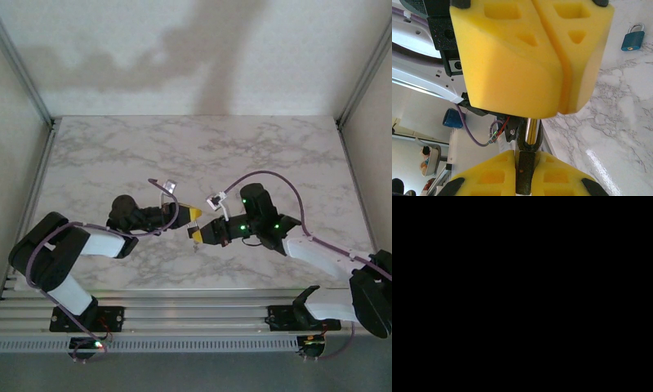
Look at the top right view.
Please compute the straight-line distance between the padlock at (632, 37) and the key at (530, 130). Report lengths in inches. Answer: 9.7
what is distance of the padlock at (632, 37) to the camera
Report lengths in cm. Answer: 23.4
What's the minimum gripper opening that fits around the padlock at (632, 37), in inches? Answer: 1.0
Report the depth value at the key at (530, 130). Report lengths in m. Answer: 0.075
